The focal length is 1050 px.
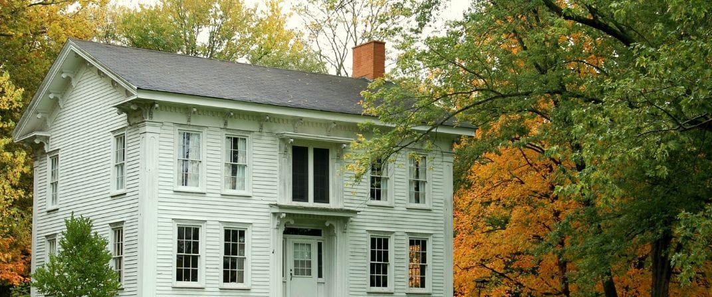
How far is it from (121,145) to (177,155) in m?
1.93

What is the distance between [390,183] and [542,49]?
7.54 meters

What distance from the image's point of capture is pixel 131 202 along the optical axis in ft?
89.2

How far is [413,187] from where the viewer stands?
3192 cm

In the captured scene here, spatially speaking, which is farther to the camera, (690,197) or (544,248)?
(544,248)

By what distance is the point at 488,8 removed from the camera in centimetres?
2605

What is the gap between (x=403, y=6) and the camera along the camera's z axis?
89.9 ft

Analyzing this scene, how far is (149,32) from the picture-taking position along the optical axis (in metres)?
48.3

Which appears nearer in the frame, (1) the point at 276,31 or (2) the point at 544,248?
(2) the point at 544,248

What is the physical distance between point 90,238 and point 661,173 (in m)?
13.6

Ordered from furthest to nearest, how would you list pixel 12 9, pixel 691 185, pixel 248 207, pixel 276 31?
pixel 276 31 > pixel 12 9 > pixel 248 207 > pixel 691 185

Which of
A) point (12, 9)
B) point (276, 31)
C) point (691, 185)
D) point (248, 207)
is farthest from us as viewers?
point (276, 31)

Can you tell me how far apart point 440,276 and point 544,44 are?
9095 mm

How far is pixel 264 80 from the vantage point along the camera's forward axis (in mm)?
31344

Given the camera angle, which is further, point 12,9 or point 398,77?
point 12,9

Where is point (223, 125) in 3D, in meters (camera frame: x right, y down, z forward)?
(-3.56, -0.61, 28.05)

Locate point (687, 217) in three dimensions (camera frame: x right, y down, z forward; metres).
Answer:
(6.26, 1.30, 19.73)

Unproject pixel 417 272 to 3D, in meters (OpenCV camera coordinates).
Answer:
(1.85, 3.74, 31.69)

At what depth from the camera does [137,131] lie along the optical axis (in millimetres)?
27172

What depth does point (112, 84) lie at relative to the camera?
93.0 ft

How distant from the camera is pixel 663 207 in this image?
25031mm

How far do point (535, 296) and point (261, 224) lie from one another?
37.3ft

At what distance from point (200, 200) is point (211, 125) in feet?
6.58
